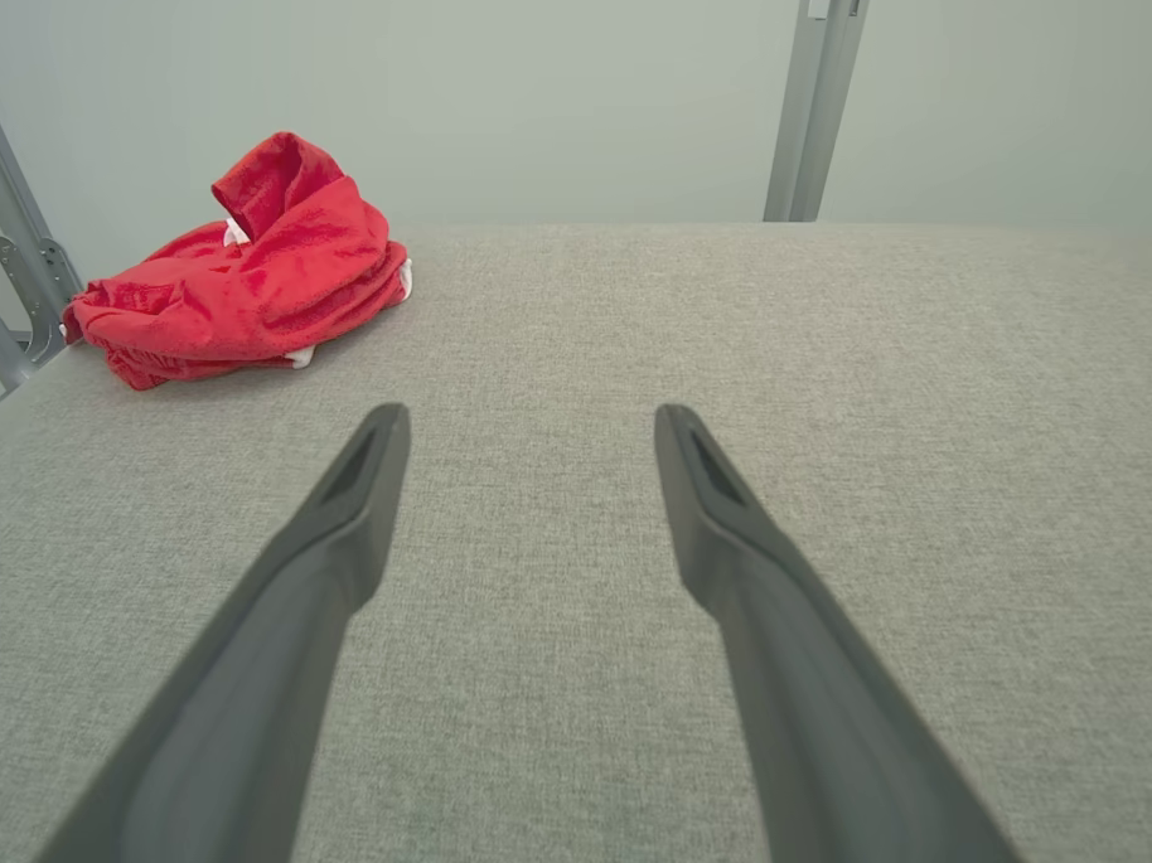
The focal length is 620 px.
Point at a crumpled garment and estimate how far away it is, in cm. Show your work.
Location: (247, 276)
Edge pixels: (130, 387), (361, 198)
Size in the image = sqrt((361 - 130)^2 + (387 - 198)^2) = 298 px
Real size: about 14.6 cm
Distance from the camera = focal length * real size / size in the image = 620 * 14.6 / 298 = 30.4 cm
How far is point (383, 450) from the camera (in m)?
0.095
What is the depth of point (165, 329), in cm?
26.5
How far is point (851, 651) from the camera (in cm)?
6.6
